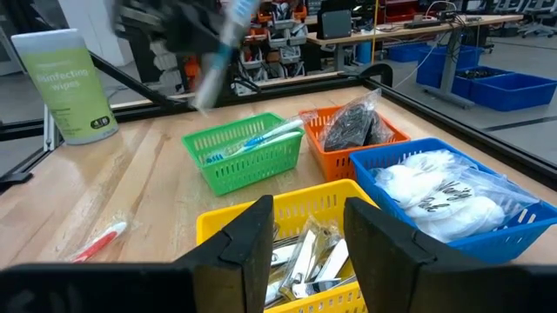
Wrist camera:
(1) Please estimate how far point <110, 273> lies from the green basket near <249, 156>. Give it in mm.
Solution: ~338 millimetres
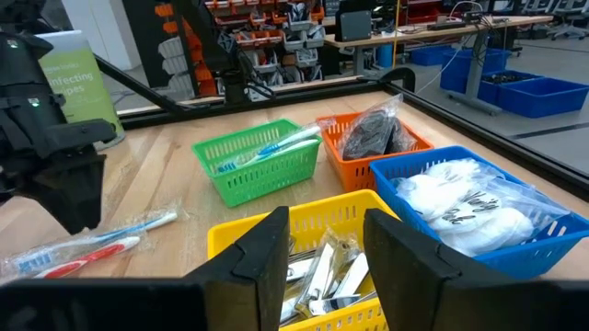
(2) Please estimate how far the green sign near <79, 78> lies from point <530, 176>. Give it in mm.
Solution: ~720 millimetres
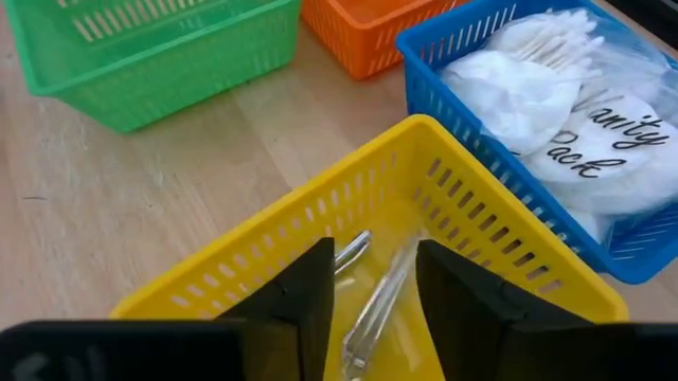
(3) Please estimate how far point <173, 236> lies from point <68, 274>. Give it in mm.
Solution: ~56 millimetres
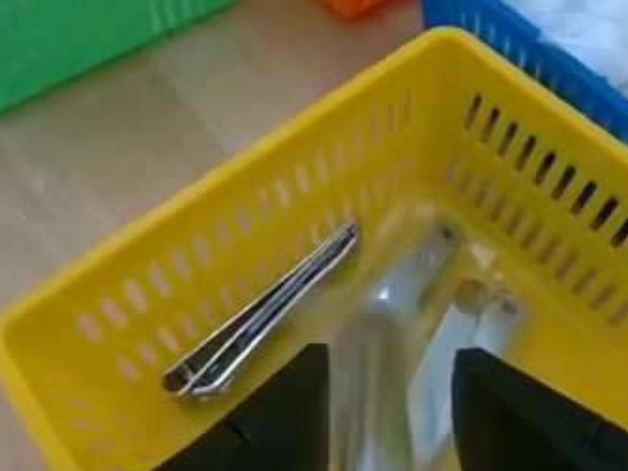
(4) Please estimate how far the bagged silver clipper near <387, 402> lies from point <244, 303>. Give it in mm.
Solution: ~53 millimetres
